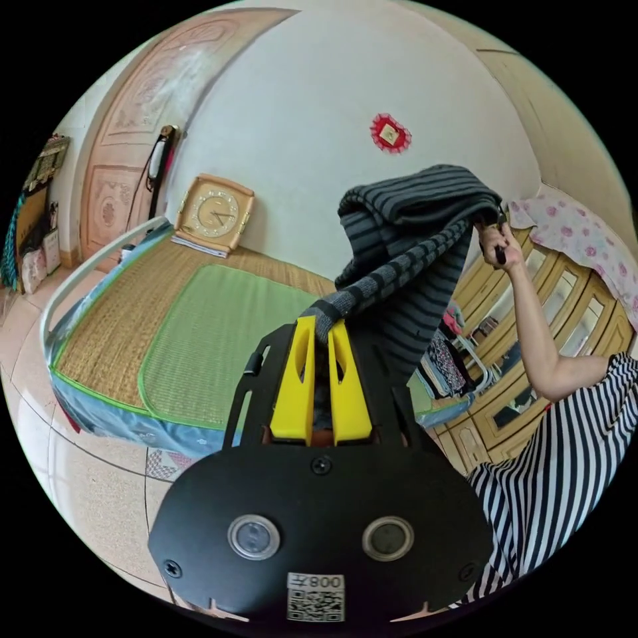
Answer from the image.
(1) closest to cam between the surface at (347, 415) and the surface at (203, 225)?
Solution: The surface at (347, 415).
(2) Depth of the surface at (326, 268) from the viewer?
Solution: 48.5 inches.
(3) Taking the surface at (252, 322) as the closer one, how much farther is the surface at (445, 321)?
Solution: 24.5 inches.
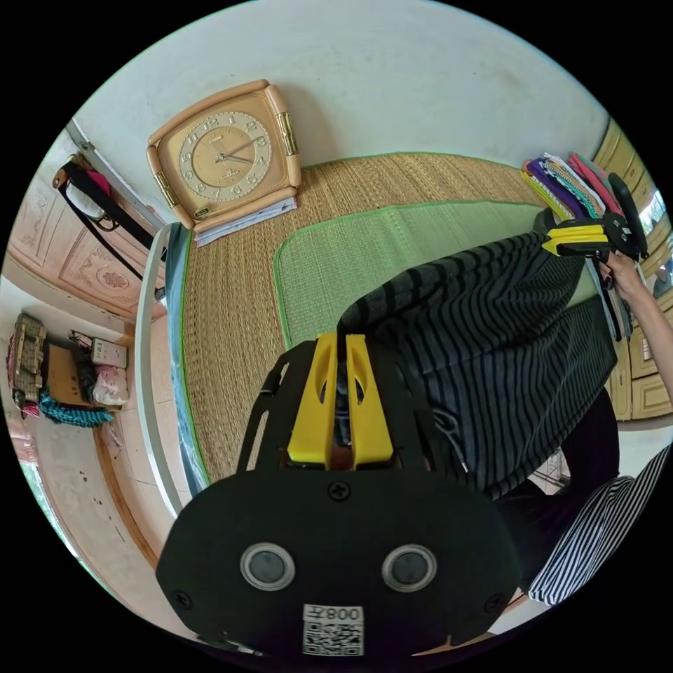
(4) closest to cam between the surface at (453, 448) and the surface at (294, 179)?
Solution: The surface at (453, 448).
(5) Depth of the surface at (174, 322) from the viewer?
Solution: 15.7 inches.
